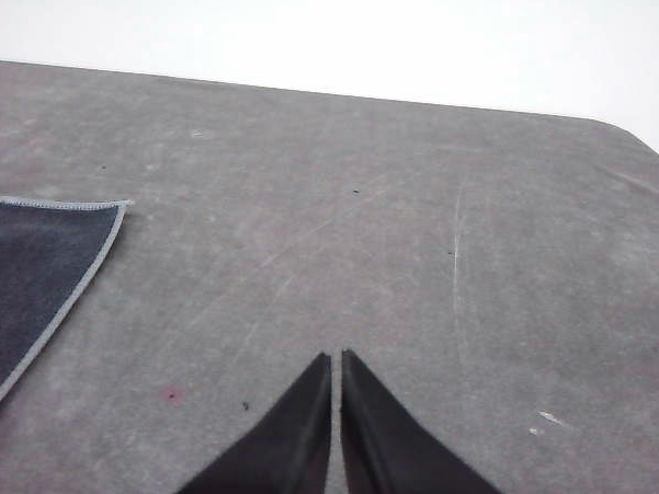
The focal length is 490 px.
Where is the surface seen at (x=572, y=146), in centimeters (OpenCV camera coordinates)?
(29.6, -12.3, 60.4)

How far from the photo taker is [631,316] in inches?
13.15

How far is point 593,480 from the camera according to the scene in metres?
0.229

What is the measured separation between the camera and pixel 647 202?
0.487 m

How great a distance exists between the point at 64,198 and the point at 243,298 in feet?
0.621

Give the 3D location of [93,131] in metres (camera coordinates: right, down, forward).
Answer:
(-0.239, -0.117, 0.509)

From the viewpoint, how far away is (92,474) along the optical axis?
211 millimetres

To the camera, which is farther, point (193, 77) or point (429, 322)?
point (193, 77)

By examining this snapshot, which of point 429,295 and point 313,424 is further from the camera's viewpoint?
point 429,295

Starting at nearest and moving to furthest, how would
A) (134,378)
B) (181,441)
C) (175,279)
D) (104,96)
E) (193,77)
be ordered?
(181,441), (134,378), (175,279), (104,96), (193,77)

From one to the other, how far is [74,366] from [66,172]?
0.769 feet

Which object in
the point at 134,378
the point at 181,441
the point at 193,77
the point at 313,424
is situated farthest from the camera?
the point at 193,77

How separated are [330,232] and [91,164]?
230mm

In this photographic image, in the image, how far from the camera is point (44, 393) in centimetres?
24.3

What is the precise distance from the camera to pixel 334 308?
1.029 feet

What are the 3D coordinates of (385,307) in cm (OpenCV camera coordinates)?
(3.6, 3.9, 31.9)

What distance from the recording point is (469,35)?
2.141ft

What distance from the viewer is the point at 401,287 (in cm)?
33.9

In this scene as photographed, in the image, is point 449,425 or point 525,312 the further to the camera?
point 525,312

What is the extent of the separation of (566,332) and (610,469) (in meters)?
0.097

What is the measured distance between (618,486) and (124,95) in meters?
0.613

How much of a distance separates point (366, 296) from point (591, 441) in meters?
0.148

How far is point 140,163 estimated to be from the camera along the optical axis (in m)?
0.459
